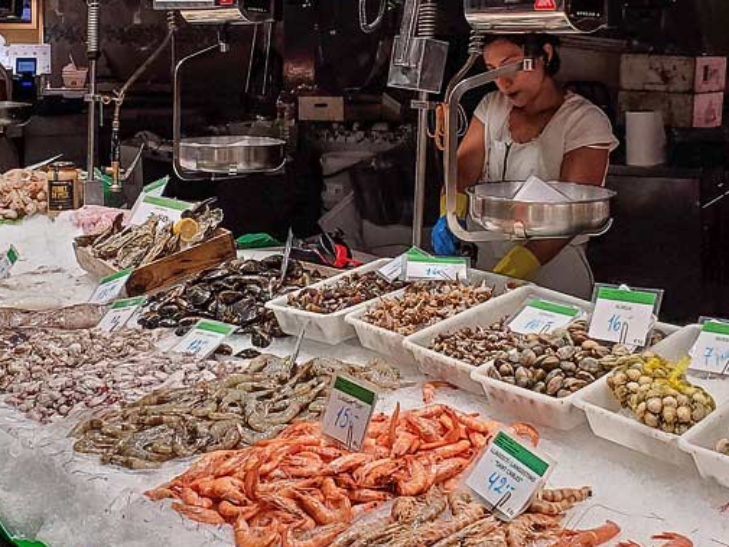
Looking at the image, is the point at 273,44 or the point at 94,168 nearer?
the point at 94,168

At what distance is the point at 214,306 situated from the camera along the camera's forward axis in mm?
3464

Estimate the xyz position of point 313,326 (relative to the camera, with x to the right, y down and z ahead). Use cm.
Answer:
(-13, 14, 317)

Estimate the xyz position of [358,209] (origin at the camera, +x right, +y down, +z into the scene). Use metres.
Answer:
(-0.03, -0.42, 7.58)

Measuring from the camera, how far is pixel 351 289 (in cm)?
338

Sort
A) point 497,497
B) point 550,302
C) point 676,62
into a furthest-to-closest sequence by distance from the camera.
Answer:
1. point 676,62
2. point 550,302
3. point 497,497

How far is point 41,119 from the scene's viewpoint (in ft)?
32.1

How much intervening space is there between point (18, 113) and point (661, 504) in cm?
528

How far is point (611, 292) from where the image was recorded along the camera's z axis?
9.48 feet

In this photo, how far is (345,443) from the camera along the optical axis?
2.39 m

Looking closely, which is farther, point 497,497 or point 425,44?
point 425,44

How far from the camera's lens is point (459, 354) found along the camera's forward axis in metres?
2.81

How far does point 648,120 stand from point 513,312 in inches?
120

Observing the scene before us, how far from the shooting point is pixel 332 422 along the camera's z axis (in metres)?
2.45

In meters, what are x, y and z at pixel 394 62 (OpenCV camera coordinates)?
(0.08, -0.52, 2.81)

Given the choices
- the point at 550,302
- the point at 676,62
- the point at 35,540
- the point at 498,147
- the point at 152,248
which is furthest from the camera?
the point at 676,62

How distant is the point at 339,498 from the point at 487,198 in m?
0.87

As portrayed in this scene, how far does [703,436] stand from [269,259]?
2145mm

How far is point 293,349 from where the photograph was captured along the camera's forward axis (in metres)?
3.11

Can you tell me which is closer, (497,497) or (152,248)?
(497,497)

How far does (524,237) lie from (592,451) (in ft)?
1.94

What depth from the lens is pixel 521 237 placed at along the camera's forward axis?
277cm

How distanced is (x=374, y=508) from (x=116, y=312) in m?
1.50
